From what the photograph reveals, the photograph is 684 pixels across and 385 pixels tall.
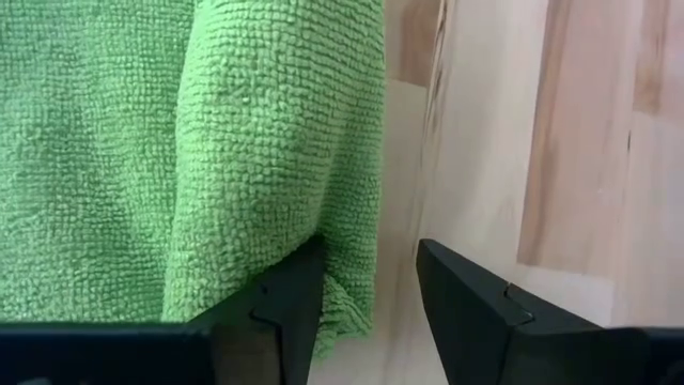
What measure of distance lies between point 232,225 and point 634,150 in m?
0.130

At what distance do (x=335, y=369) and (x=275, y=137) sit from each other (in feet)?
0.218

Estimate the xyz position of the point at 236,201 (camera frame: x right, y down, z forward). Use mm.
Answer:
(-24, 1, 77)

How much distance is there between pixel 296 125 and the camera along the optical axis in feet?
0.268

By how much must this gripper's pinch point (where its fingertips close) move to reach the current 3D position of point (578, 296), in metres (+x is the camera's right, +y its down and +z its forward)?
(0.066, 0.014, 0.002)

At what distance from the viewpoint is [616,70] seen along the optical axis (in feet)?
0.374

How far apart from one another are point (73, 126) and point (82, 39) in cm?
2.4

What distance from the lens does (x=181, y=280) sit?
77mm

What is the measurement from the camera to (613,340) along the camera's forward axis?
40mm

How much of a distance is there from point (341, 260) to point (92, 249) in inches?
2.62

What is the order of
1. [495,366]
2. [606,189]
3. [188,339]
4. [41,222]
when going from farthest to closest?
[606,189] → [41,222] → [495,366] → [188,339]

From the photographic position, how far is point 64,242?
89mm

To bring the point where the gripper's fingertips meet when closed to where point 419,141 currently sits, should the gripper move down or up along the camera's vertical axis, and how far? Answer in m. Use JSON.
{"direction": "up", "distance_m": 0.035}

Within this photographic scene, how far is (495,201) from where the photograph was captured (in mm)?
106

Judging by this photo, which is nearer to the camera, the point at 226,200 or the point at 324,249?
the point at 226,200

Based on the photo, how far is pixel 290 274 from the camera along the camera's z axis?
0.256 ft

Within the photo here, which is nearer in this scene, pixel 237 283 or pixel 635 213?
pixel 237 283

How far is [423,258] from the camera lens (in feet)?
0.319

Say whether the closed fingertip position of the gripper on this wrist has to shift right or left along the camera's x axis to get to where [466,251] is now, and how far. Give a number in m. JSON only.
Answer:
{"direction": "right", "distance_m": 0.027}

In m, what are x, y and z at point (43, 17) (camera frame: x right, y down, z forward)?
(-0.078, -0.046, 0.089)

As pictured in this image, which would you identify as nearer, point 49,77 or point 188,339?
point 188,339

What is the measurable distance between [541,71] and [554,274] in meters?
0.065

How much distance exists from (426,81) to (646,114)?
0.260 ft

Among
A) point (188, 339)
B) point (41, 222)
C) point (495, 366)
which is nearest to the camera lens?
point (188, 339)

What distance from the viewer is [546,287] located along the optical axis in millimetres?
109

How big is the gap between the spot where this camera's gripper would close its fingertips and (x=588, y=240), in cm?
7.0

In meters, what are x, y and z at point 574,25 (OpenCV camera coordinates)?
(0.075, -0.056, 0.111)
